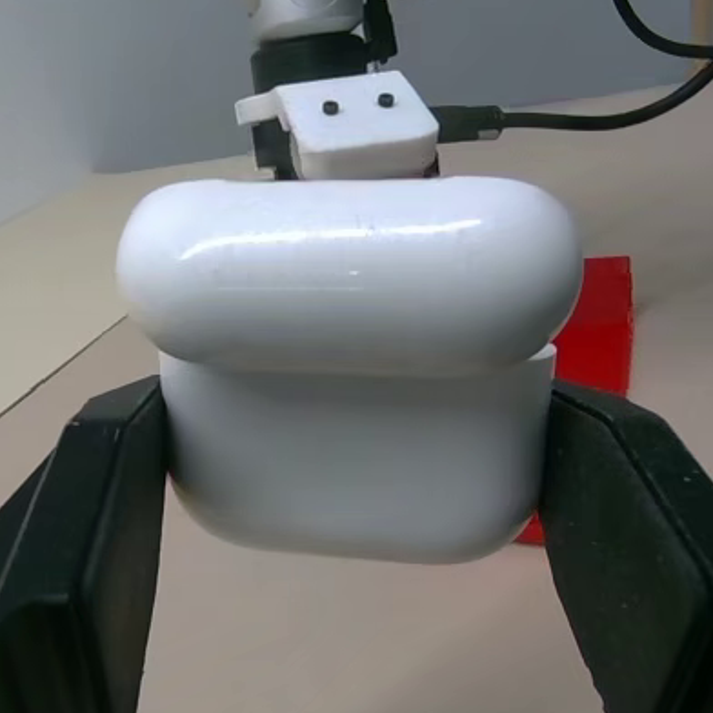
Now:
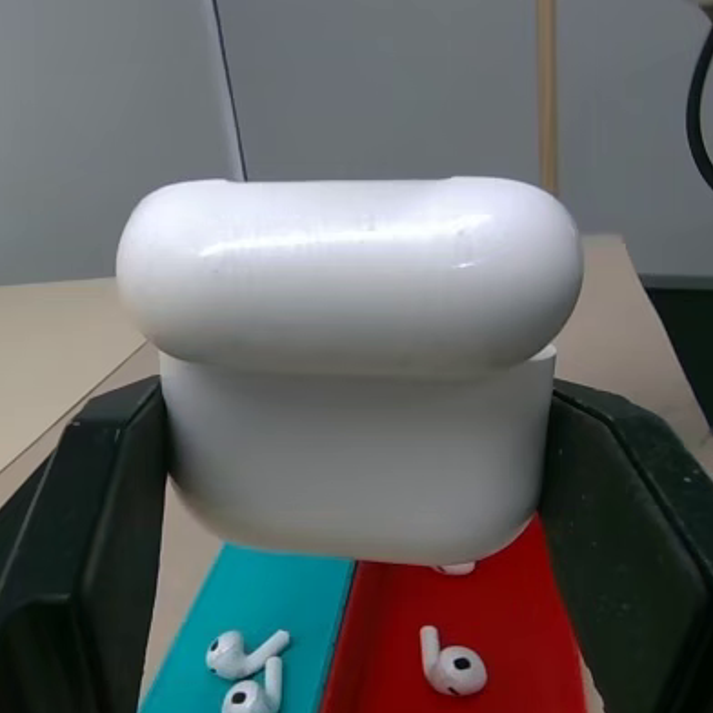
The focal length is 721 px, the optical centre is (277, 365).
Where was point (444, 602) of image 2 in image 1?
hidden
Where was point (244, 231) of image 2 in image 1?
moved
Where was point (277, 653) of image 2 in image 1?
hidden
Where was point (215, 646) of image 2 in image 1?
hidden
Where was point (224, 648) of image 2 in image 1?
hidden
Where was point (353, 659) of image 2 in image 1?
hidden
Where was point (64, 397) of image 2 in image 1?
hidden
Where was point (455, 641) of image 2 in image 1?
hidden
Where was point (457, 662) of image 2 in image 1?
hidden
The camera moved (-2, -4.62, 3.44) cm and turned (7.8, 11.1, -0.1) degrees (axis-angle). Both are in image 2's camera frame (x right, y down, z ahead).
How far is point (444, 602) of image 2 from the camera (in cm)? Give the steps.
In image 1: hidden, so can't triangulate
Depth by eye ≈ 26.8 cm
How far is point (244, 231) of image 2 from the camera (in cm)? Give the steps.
In image 1: it moved, so can't triangulate
Depth by eye ≈ 7.7 cm
